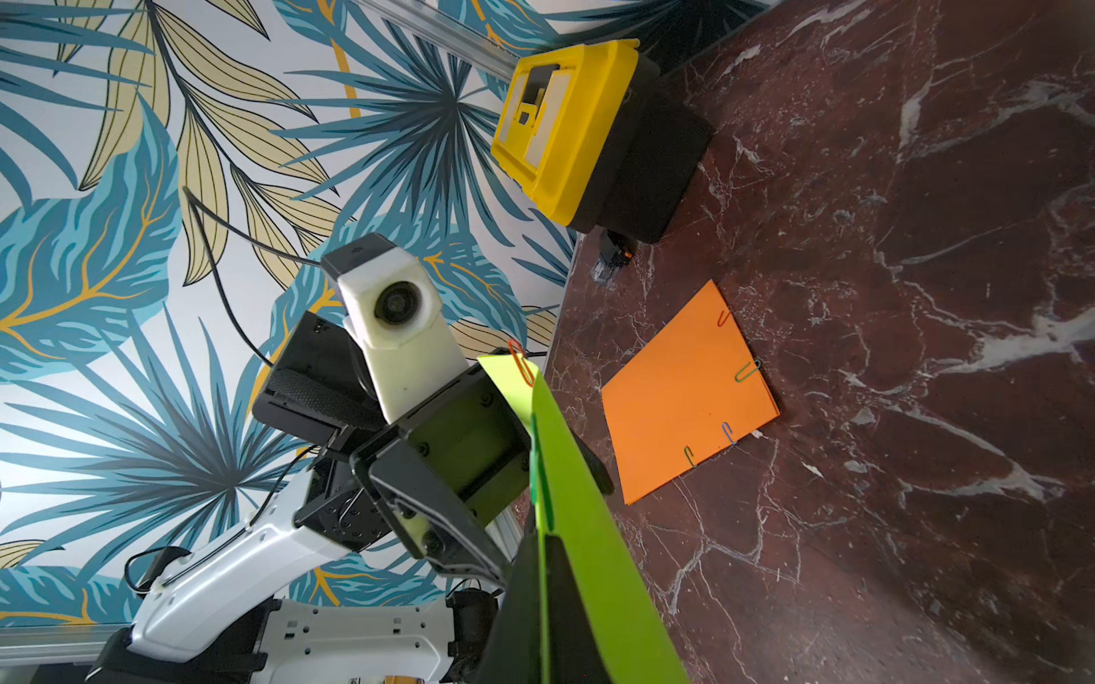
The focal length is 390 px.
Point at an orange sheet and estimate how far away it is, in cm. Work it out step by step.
Position in the image: (678, 407)
Edges: (644, 347), (707, 458)
Apparent size = sqrt((707 - 644)^2 + (458 - 347)^2) = 128 px
Actual size ≈ 14.4 cm
Distance = focal length * actual size / apparent size = 390 * 14.4 / 128 = 43.9 cm
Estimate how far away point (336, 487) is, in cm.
27.9
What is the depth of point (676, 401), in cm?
41.4
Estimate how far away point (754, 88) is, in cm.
40.9
